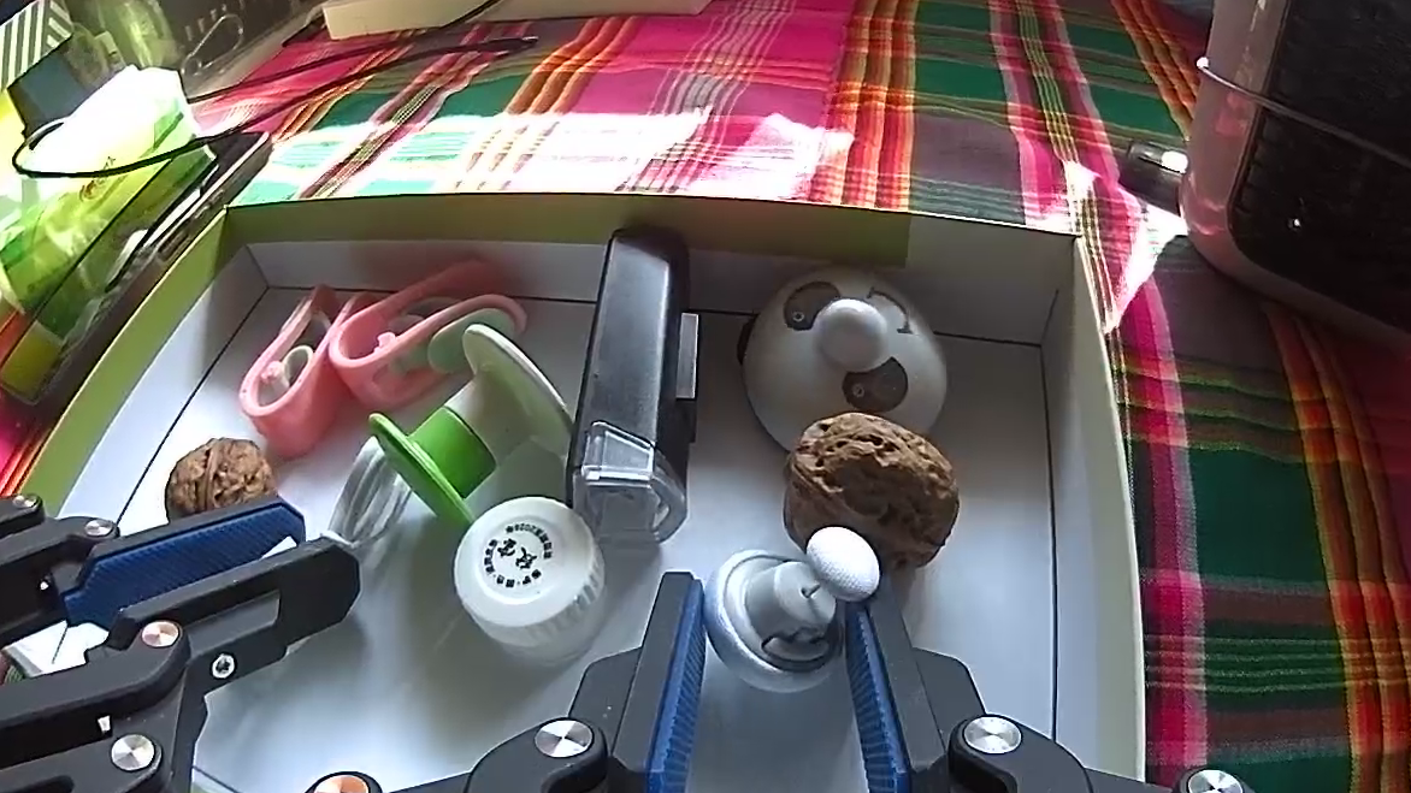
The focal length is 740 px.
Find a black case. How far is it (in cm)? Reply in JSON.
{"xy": [636, 386], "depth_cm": 13.6}
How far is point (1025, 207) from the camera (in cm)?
21.2
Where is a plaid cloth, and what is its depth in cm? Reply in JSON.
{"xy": [1376, 567], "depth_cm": 13.0}
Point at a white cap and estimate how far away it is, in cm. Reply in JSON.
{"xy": [527, 567], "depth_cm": 12.1}
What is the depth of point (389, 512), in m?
0.149
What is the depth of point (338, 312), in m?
0.178
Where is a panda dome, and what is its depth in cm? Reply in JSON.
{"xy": [846, 356], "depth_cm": 14.4}
